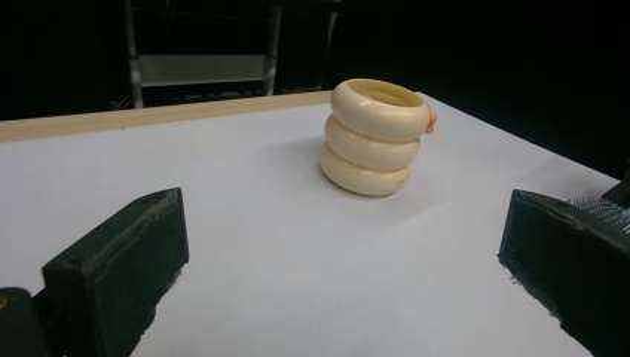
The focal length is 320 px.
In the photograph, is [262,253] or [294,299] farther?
[262,253]

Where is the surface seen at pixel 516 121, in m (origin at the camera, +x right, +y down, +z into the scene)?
(0.739, -0.211, 1.178)

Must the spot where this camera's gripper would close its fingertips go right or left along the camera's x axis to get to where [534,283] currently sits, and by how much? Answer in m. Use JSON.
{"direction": "right", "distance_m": 0.043}

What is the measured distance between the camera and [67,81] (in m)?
1.199

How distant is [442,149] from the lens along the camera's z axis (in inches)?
18.87

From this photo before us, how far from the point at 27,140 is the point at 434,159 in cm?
47.1

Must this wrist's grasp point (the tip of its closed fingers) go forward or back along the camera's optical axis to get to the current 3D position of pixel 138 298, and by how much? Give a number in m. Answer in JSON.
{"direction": "back", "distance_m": 0.048}

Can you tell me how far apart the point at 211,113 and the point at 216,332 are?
354 millimetres

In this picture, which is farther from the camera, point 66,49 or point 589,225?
point 66,49

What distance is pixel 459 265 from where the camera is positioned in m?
0.281

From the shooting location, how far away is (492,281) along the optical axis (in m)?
0.273

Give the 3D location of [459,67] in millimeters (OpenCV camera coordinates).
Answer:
(587, -450, 1302)

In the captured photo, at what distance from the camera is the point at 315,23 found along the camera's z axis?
2296 millimetres

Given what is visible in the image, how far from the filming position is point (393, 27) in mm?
1446

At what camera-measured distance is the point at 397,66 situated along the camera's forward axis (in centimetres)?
153.8

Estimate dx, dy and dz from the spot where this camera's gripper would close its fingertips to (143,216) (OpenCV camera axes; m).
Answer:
(-0.046, 0.001, -0.045)

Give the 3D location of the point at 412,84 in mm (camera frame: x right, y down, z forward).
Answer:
(452, -440, 1496)

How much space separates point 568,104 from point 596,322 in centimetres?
128.5

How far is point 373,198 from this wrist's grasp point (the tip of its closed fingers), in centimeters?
23.4

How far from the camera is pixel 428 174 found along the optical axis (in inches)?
16.10

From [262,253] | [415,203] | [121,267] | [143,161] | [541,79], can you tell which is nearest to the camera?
[121,267]

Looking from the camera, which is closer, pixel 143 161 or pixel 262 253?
pixel 262 253

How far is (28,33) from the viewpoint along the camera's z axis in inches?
42.40

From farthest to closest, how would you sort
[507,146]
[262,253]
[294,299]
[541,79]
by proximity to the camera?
[541,79] → [507,146] → [262,253] → [294,299]

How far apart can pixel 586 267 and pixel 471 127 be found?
57.8 cm

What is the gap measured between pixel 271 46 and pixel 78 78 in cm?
94.1

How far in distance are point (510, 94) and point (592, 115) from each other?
25.3 cm
